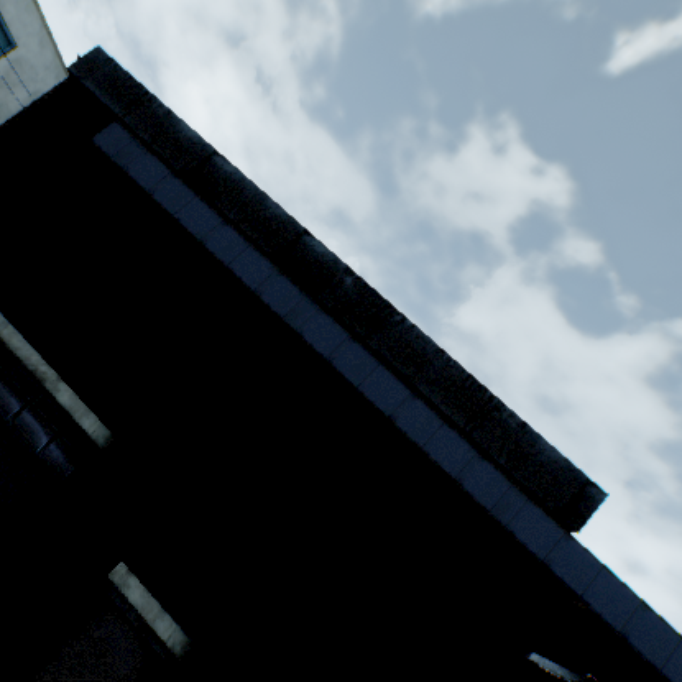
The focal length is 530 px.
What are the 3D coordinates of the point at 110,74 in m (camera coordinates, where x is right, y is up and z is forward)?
(-3.68, 4.19, 8.06)

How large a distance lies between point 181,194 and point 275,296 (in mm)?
1695

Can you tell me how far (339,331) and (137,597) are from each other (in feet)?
12.8

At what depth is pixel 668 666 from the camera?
5.19m

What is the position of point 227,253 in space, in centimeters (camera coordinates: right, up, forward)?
(-133, 98, 590)

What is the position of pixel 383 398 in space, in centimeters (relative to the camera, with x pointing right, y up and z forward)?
(40, -62, 562)

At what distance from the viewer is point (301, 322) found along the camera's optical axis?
18.9 ft

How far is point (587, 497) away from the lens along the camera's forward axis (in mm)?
6982

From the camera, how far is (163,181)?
6088 mm

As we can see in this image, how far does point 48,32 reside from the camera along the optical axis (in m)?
17.3

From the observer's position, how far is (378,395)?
18.5 ft

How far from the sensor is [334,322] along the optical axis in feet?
19.1

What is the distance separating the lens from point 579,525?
6854 millimetres

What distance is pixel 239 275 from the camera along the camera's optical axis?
5841 millimetres
